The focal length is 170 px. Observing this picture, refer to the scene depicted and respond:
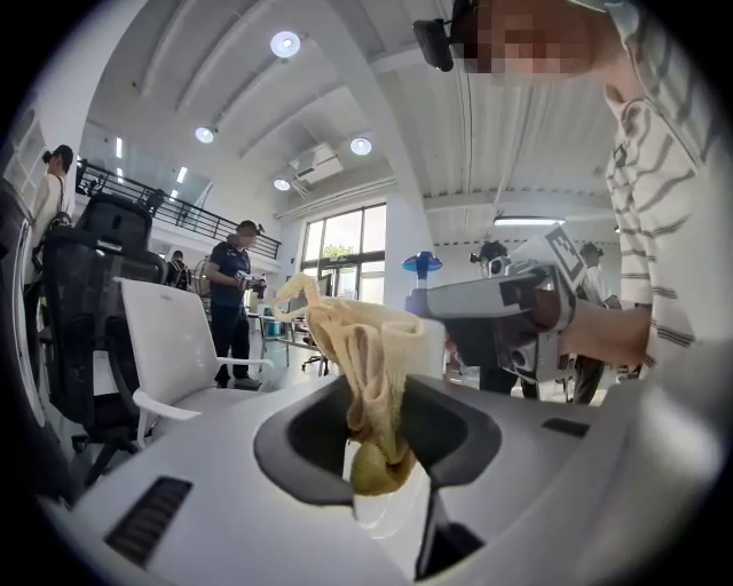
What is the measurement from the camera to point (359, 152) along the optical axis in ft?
12.74

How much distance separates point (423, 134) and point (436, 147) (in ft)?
0.73

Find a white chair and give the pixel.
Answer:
(172, 354)

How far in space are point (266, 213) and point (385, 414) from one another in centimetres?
721.1

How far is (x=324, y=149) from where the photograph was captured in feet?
12.61

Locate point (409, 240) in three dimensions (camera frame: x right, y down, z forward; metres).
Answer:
(1.062, -1.338, 4.350)

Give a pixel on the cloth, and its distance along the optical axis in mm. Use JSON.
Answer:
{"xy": [364, 366], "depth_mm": 91}

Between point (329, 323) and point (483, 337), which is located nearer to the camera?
point (329, 323)

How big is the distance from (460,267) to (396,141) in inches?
131.53

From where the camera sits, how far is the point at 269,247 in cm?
578.9

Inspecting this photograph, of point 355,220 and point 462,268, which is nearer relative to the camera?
point 462,268

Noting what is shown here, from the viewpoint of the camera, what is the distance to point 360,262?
17.031ft

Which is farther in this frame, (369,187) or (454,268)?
(369,187)

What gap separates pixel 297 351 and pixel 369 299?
8.057 ft

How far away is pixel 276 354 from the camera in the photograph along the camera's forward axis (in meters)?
2.87

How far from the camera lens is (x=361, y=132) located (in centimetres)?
355.1

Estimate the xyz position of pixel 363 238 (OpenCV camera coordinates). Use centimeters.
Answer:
(-15.7, -167.6, 527.1)

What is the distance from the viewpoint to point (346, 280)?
5334 mm

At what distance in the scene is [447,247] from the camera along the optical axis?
3.98m
